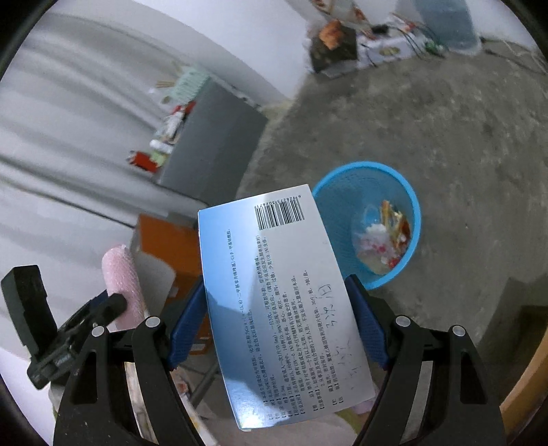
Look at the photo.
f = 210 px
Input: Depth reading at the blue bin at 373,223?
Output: 52.0 centimeters
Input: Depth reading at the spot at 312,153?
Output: 78.5 centimeters
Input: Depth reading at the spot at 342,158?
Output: 68.2 centimeters
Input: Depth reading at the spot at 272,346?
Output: 8.8 centimeters
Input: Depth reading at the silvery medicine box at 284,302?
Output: 9.8 centimeters
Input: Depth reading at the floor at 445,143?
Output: 44.0 centimeters
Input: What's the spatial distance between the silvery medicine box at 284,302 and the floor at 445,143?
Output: 65.2 centimeters
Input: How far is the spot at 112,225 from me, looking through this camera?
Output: 83.2 centimeters
